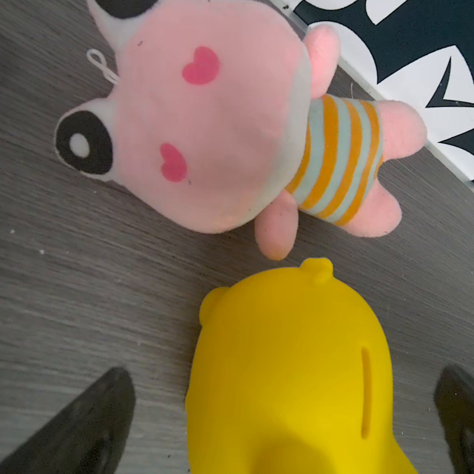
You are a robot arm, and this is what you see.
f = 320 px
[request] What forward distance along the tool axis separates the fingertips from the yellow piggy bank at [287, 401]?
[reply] 0.009 metres
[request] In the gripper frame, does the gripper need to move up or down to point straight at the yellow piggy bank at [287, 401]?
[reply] down
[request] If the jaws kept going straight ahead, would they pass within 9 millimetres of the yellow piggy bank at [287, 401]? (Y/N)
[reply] N
